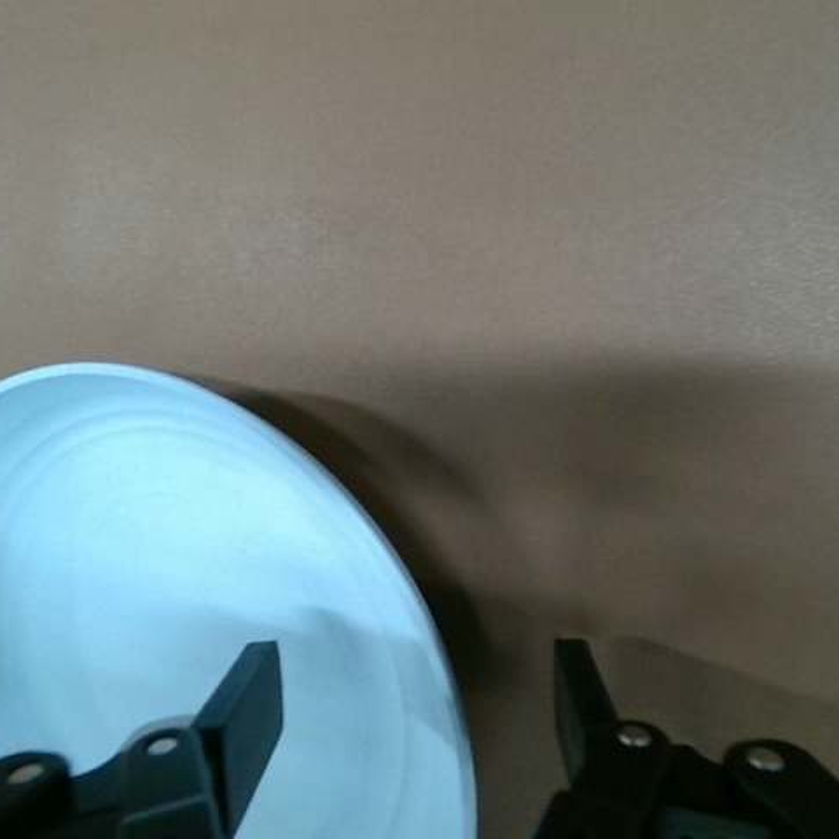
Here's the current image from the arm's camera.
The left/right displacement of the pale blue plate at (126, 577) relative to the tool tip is 9.2 cm left.
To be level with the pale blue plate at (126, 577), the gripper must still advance 4.5 cm.
